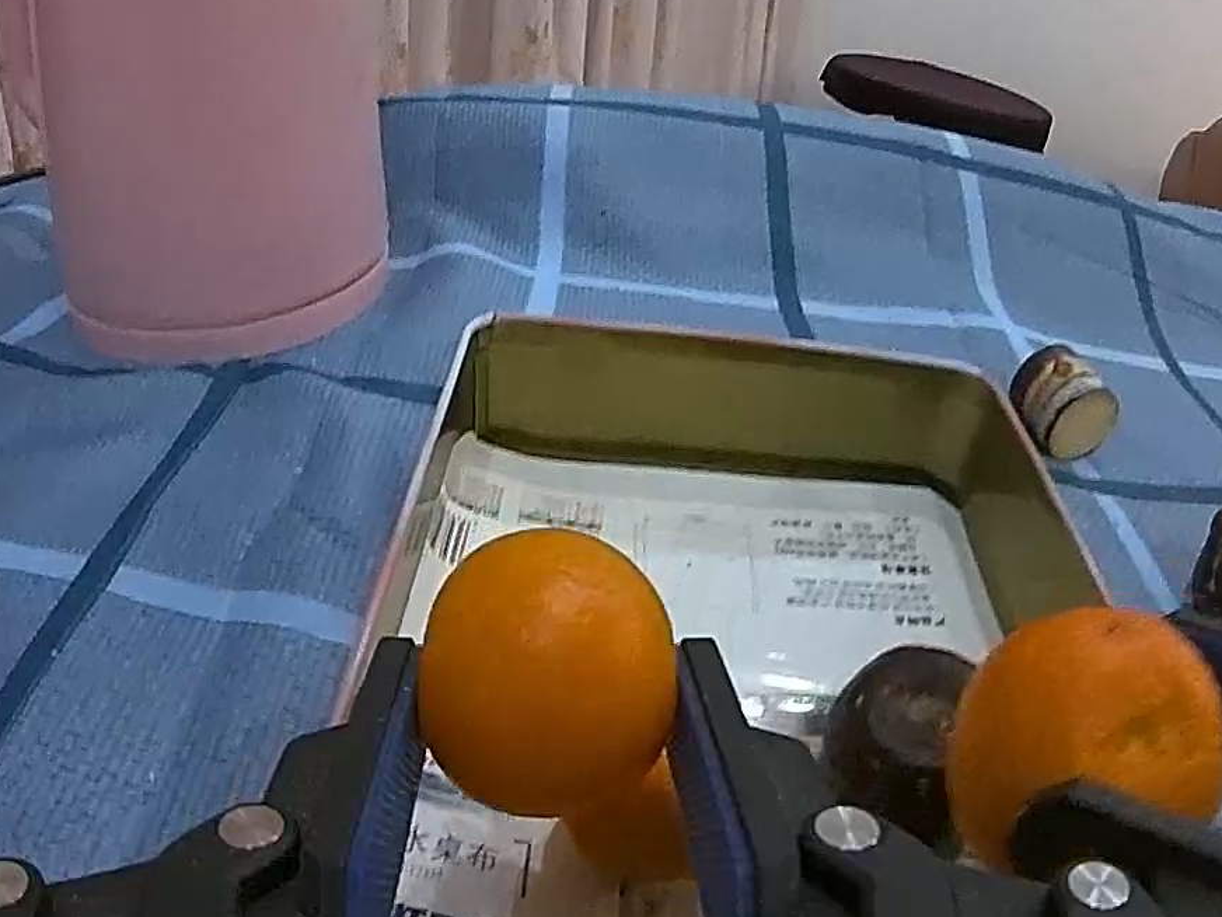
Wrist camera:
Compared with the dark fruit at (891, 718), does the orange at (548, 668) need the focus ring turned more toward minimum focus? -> yes
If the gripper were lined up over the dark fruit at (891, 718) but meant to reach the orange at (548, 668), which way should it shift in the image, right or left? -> left
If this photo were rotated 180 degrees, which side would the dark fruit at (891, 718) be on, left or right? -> left
